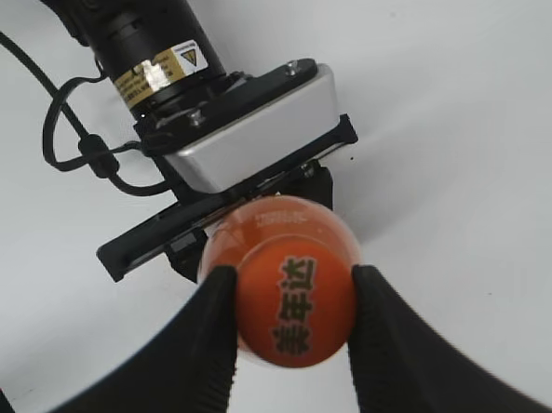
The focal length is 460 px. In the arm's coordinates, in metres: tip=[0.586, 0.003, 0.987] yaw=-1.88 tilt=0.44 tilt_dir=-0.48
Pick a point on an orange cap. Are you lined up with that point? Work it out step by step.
Orange cap: pixel (296, 299)
Going straight down, the gripper lands at: (296, 304)
Error right in the picture ≈ -0.002 m
Error up in the picture ≈ 0.005 m
Picture right, in the arm's axes = (cos(yaw), sin(yaw)) = (cos(-1.88), sin(-1.88)) = (-0.304, -0.953)
Picture up, in the arm's axes = (-sin(yaw), cos(yaw)) = (0.953, -0.304)
Move = error right × picture right + error up × picture up = -0.002 × (-0.304, -0.953) + 0.005 × (0.953, -0.304) = (0.005, 0.000) m
New position = tip + move = (0.586, 0.003) + (0.005, 0.000) = (0.591, 0.003) m
Length of the move = √(0.005² + 0.000²) = 0.005 m
Lined up (within 0.02 m)? 0.005 < 0.02, so yes
